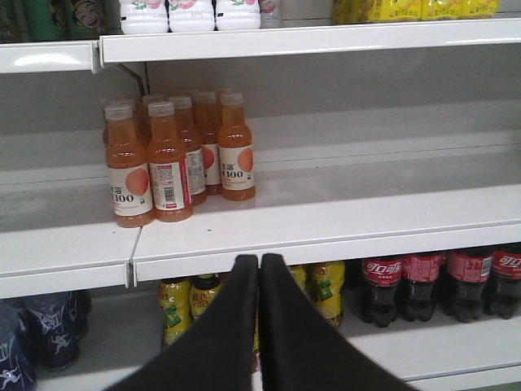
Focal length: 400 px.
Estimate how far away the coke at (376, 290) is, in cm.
78.8
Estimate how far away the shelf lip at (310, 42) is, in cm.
47.7
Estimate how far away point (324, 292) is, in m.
0.812
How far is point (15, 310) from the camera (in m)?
0.692
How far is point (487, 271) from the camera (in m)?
0.818
